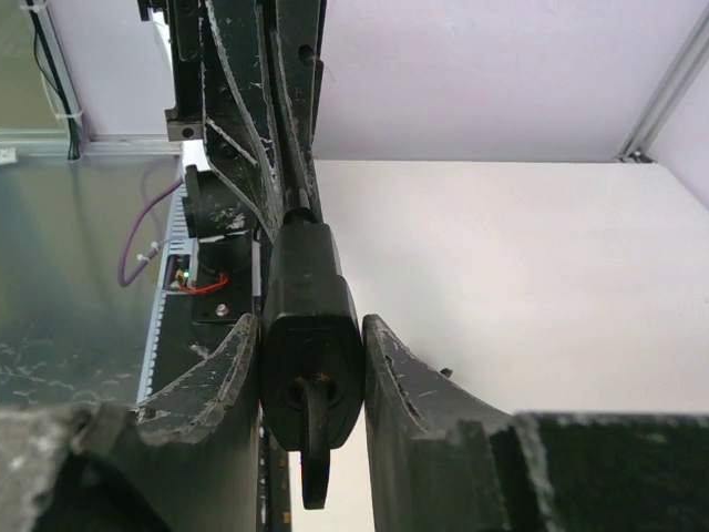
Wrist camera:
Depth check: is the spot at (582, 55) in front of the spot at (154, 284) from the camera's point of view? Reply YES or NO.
NO
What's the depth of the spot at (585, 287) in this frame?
0.666 metres, roughly.
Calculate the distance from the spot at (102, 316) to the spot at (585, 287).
Looks like 0.618 metres.
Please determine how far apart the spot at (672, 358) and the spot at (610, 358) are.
Estimated: 0.079 metres.
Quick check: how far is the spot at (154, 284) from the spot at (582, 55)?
That's roughly 0.765 metres.
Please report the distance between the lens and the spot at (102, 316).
Maybe 0.534 metres.
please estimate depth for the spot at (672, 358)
Close to 0.599 metres.
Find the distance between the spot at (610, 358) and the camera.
The camera is 0.588 metres from the spot at (610, 358).
